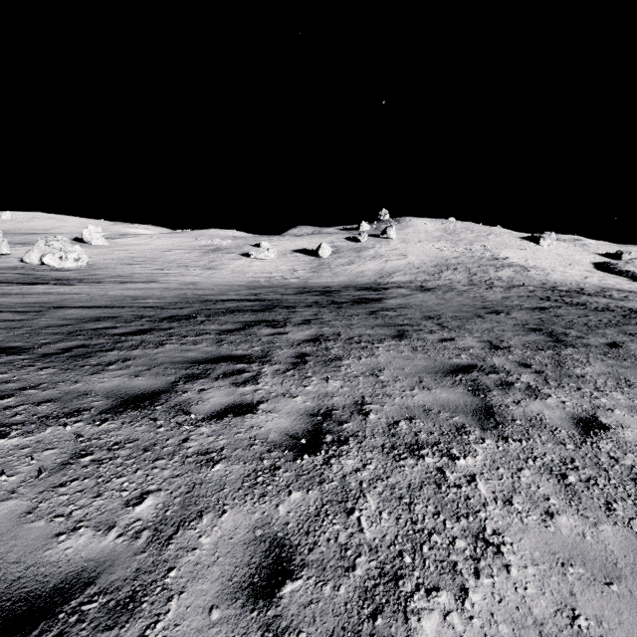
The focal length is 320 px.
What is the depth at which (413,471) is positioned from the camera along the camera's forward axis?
2.72 m

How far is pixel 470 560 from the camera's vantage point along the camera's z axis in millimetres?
1933

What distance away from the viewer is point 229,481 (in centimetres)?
250

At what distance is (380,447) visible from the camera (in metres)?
3.05

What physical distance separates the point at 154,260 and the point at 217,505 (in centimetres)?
4209

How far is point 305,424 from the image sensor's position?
3.41 metres

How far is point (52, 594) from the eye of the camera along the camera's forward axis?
162cm

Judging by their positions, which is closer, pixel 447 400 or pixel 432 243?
pixel 447 400

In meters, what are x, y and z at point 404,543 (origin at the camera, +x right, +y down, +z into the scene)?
(0.55, 1.43, 2.02)

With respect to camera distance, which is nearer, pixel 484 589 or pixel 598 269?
pixel 484 589

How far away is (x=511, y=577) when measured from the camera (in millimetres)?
1844

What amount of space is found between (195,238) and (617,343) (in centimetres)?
5630

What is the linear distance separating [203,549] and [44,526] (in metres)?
1.04

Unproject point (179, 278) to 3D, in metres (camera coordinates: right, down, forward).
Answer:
(-13.57, -3.94, 31.12)

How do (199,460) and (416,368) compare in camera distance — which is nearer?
(199,460)

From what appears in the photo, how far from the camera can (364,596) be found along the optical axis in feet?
5.55

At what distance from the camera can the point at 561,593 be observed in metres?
1.77

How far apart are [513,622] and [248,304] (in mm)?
13052

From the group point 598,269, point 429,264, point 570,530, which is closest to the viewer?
point 570,530

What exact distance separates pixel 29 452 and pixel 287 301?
13105mm

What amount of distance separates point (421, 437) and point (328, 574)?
1.78 metres

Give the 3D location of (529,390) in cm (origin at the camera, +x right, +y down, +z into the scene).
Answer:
(307, 105, 465)

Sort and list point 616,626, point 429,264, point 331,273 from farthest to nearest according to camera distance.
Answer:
1. point 429,264
2. point 331,273
3. point 616,626
